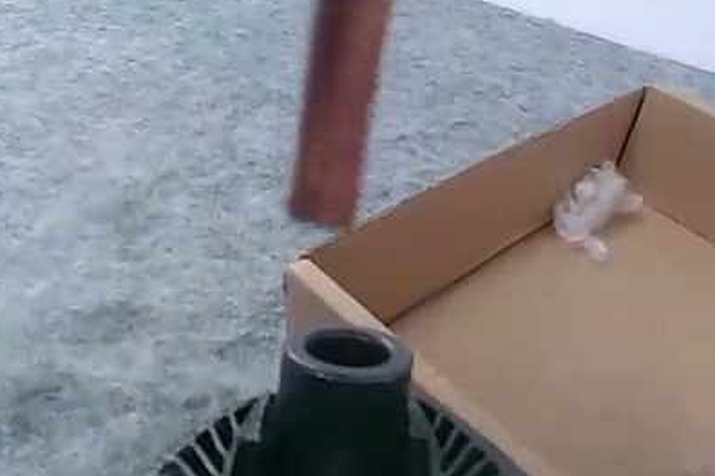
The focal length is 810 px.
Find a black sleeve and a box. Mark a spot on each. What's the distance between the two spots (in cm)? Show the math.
Black sleeve: at (335, 431), depth ~ 11.2 cm
Box: at (639, 339), depth ~ 22.7 cm
Offset across the image ~ 7.7 cm
Depth offset = 22.7 - 11.2 = 11.5 cm
Total distance = sqrt(offset across the image**2 + depth offset**2) = sqrt(7.7**2 + 11.5**2) = 13.8 cm
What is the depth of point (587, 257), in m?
0.253
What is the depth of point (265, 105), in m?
0.312
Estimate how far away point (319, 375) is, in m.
0.110
